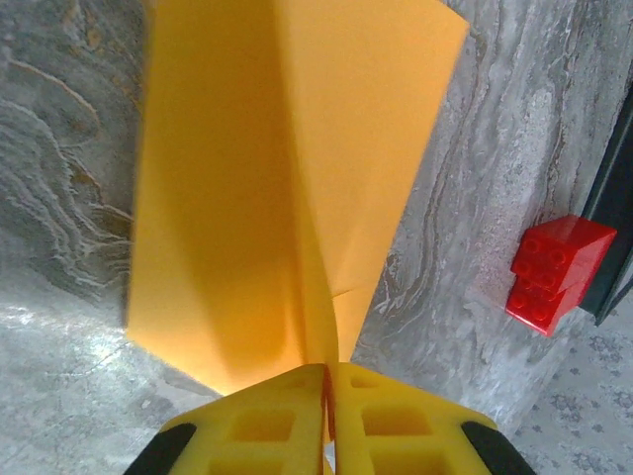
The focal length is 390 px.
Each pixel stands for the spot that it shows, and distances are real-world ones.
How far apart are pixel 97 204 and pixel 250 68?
4.4cm

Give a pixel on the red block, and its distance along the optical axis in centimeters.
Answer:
(556, 272), 23.6 centimeters

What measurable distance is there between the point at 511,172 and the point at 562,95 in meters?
0.048

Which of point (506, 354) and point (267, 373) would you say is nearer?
point (267, 373)

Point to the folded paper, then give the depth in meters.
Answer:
[238,198], 0.098 meters

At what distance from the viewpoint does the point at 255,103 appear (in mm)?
91

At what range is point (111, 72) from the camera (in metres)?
0.073

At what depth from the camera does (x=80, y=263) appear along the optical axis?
84mm

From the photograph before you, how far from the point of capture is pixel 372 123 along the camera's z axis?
4.63 inches

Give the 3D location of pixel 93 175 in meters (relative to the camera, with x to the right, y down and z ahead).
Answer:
(-0.046, -0.013, 0.078)

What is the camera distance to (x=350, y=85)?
0.106 metres

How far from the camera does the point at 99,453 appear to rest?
10.9 centimetres

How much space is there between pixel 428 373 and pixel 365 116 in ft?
0.619

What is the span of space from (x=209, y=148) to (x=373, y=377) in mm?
62

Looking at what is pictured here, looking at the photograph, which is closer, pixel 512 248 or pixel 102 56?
pixel 102 56

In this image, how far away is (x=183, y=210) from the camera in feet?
0.301

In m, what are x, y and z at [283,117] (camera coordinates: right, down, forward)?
(-0.010, -0.030, 0.097)

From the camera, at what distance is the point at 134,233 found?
8.9 centimetres

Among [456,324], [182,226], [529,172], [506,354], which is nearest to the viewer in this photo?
[182,226]
